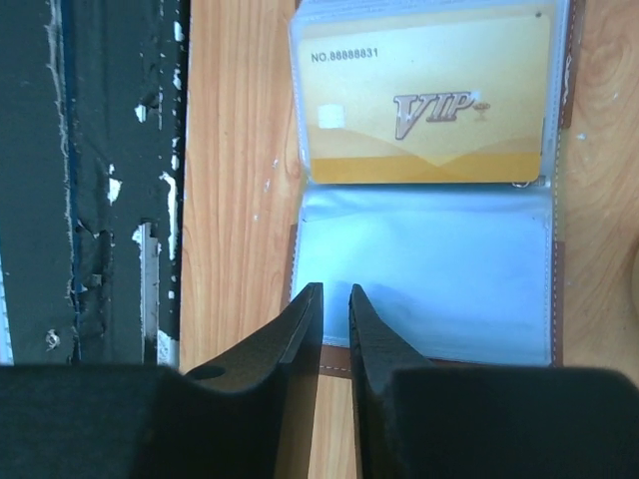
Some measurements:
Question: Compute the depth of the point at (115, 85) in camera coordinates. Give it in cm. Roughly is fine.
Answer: 21 centimeters.

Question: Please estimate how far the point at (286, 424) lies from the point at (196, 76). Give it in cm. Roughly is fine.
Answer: 17 centimeters.

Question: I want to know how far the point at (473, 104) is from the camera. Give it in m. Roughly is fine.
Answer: 0.14 meters.

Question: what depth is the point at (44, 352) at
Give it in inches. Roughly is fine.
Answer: 11 inches.

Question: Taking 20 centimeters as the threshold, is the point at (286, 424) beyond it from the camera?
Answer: No.

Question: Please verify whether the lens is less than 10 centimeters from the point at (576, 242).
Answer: No.

